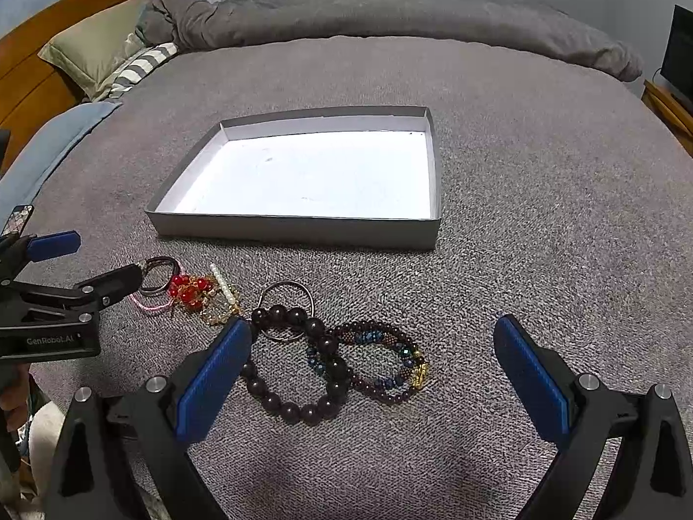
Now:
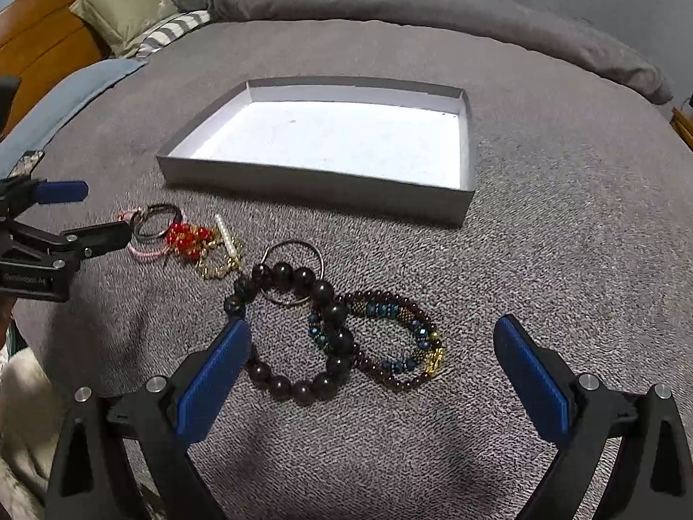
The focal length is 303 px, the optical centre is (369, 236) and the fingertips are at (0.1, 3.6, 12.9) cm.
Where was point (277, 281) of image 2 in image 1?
[274, 322]
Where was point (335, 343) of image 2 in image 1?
[332, 371]
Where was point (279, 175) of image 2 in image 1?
[263, 222]
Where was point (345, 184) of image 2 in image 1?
[325, 226]
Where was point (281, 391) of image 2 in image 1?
[292, 415]
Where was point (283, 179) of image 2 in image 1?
[268, 226]
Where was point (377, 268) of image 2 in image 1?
[360, 300]
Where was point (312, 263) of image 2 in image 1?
[303, 301]
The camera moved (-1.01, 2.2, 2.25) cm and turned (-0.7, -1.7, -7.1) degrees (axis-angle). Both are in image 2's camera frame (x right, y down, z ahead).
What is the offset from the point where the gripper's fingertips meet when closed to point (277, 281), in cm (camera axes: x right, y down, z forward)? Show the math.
Same point in image 1: (274, 322)
Lens distortion: too large to triangulate
Depth ≈ 18.0 cm
Right of the camera ≈ -5.7 cm
Down from the camera ≈ 2.8 cm
Offset = (right, down, depth) - fingertips = (-5.7, 2.8, 18.0) - (0.1, 3.6, 12.9) = (-5.8, -0.8, 5.1) cm
Between the fingers? no
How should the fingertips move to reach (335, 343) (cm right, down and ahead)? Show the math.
Same point in image 1: (332, 371)
Lens distortion: too large to triangulate
Depth ≈ 15.7 cm
Right of the camera ≈ -1.8 cm
Down from the camera ≈ 5.8 cm
Offset = (right, down, depth) - fingertips = (-1.8, 5.8, 15.7) - (0.1, 3.6, 12.9) = (-1.9, 2.2, 2.8) cm
Between the fingers? no
